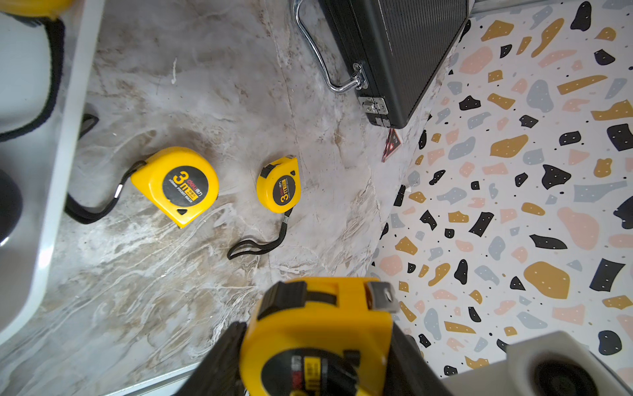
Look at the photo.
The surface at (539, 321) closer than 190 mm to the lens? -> nope
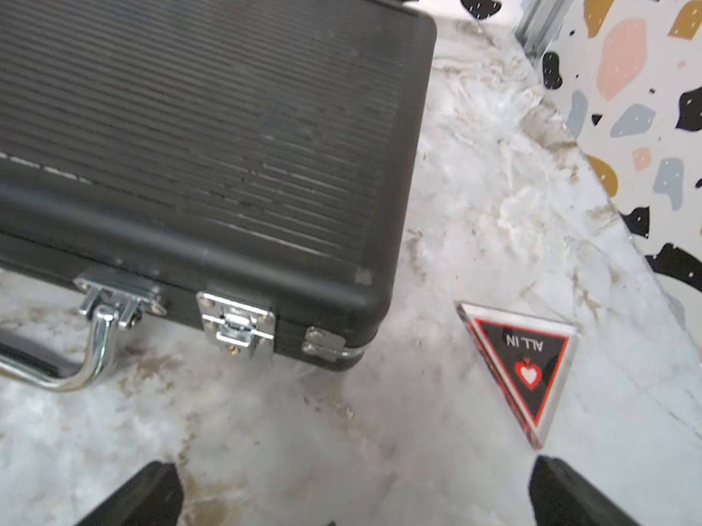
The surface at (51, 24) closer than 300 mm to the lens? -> yep
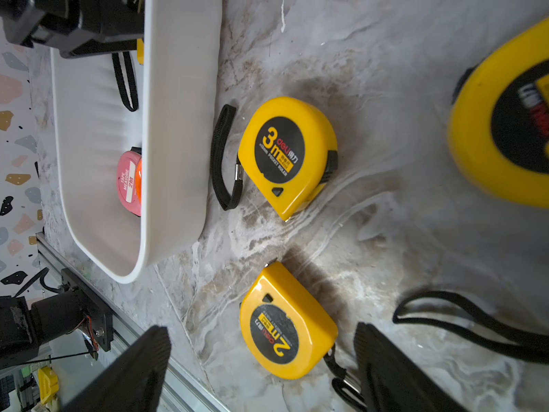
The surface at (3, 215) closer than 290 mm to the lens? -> nope
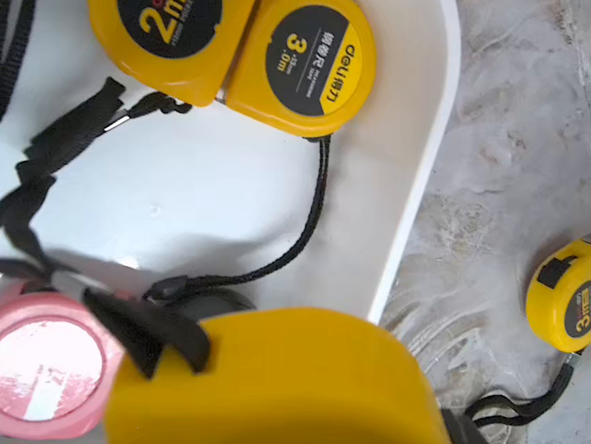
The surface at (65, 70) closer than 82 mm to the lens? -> nope
